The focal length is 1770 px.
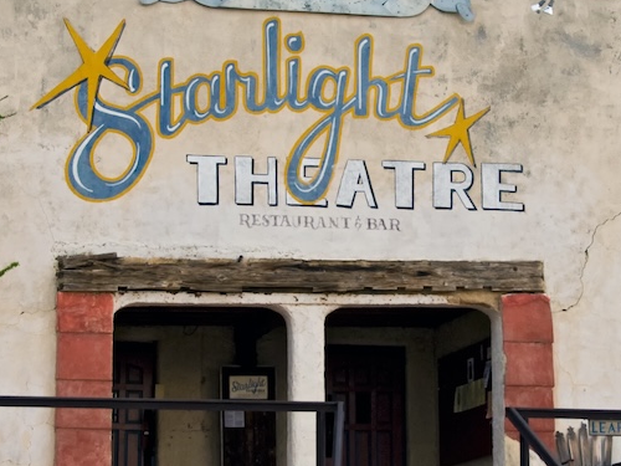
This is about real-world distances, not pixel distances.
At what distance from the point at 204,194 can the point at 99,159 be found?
93 centimetres

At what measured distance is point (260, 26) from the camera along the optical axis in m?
15.6

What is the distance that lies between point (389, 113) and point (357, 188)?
29.0 inches

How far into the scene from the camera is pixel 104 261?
14.9 metres

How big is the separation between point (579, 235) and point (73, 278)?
14.7ft

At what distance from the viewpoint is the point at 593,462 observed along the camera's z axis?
1528cm

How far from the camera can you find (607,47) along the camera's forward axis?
1609 centimetres

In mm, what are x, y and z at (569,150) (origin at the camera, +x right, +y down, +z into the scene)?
(2328, -737, 15840)

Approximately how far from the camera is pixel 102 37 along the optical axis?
15.3m

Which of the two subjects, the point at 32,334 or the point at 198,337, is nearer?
the point at 32,334

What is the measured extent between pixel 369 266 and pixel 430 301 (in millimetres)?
661

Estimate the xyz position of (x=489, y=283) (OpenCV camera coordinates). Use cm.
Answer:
(157, 45, 1547)

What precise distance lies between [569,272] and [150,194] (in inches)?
148

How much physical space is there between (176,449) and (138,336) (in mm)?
1219

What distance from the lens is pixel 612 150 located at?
15.9 meters

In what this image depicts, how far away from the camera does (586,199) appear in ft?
51.9

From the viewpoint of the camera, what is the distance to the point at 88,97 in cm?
1516

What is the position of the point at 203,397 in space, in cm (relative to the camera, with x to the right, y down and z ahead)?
(-111, 170, 1837)

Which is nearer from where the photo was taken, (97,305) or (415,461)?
(97,305)

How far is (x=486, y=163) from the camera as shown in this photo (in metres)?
15.7
